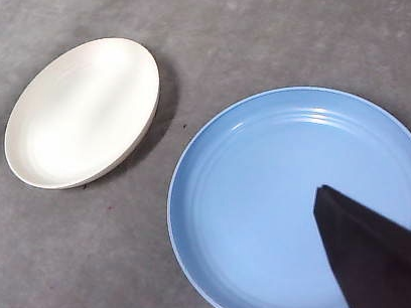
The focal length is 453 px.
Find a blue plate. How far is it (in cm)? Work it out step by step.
Position in the image: (301, 204)
Opposite edges: (207, 301), (386, 112)
Size in the image = sqrt((386 - 207)**2 + (301 - 112)**2) = 260 px
Real size ~ 19.9 cm
Depth = focal length * real size / size in the image = 453 * 19.9 / 260 = 34.7 cm
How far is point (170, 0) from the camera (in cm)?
58.9
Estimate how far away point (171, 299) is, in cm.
36.7
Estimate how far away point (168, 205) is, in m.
0.386
